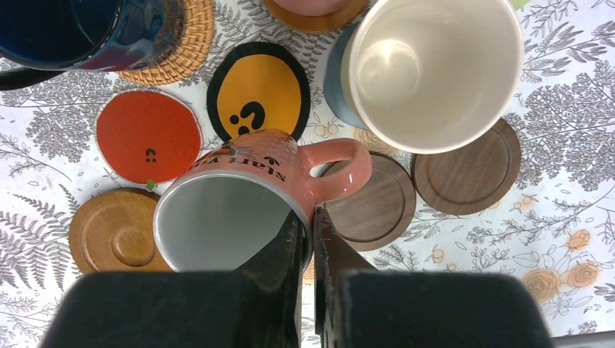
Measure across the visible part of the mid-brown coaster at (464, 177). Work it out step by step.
Physical span ≈ 8.8 cm
Opposite edges: (420, 195), (520, 152)
Span in pixels = sqrt((520 - 420)^2 + (195 - 152)^2) = 109 px
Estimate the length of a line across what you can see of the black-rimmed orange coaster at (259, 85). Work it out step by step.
Physical span ≈ 8.0 cm
Opposite edges: (207, 92), (309, 90)
Span in pixels = sqrt((309 - 207)^2 + (92 - 90)^2) = 102 px
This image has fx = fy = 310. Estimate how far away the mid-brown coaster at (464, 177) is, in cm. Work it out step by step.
Distance = focal length * physical span / span in pixels = 310 * 8.8 / 109 = 25.0 cm
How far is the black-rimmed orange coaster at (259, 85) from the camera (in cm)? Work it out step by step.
Distance = focal length * physical span / span in pixels = 310 * 8.0 / 102 = 24.3 cm
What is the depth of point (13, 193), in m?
0.274
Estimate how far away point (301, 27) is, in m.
0.231
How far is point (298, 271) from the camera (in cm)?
7.7
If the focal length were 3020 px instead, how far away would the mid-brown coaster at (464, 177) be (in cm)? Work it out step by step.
Distance = focal length * physical span / span in pixels = 3020 * 8.8 / 109 = 243.8 cm
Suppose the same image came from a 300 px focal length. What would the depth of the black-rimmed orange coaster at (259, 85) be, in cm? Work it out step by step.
Distance = focal length * physical span / span in pixels = 300 * 8.0 / 102 = 23.5 cm
